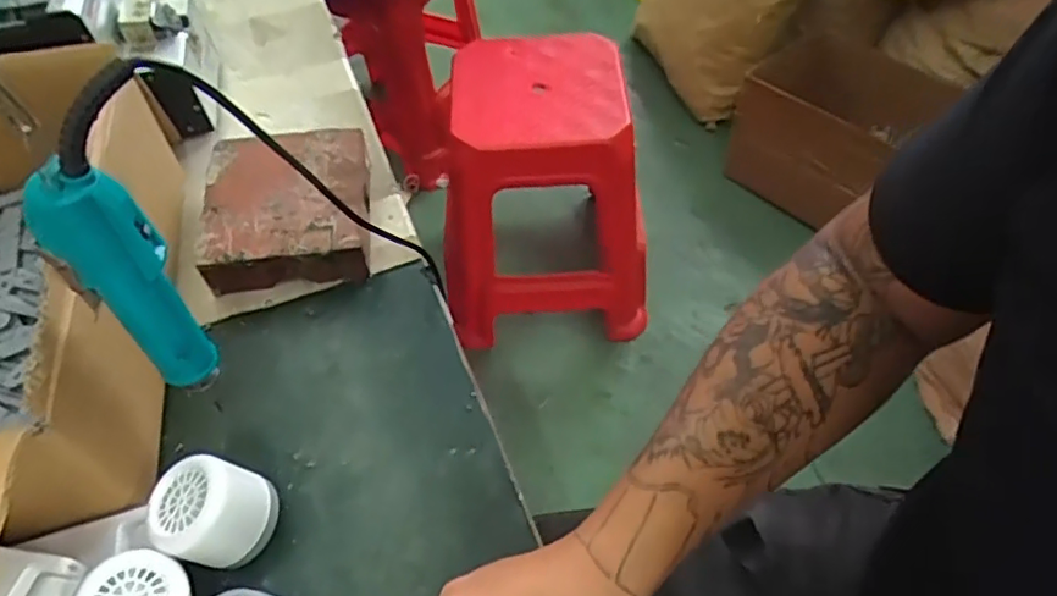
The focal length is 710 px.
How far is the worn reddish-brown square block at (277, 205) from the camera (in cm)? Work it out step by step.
Edge pixels: (200, 213), (369, 212)
Real span ≈ 14.5 cm
Span in the image = sqrt((369 - 200)^2 + (213 - 212)^2) = 169 px
Distance = focal length * real span / span in the image = 710 * 14.5 / 169 = 60.9 cm
